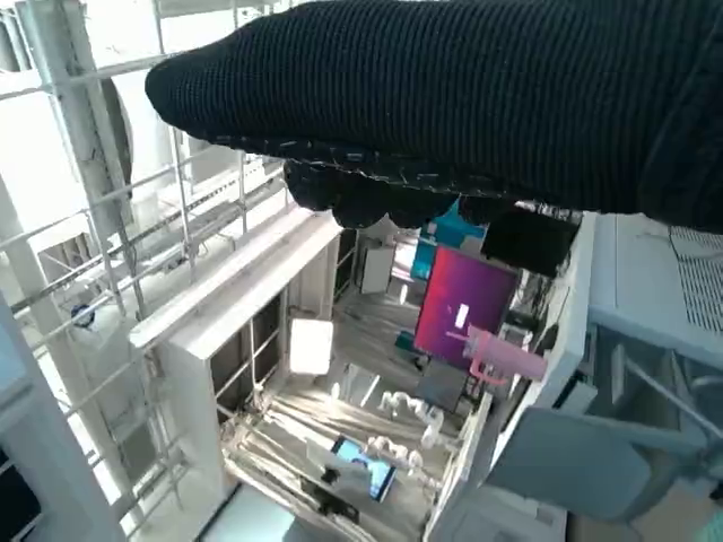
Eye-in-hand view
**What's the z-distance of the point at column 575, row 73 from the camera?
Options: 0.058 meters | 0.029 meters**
0.058 meters

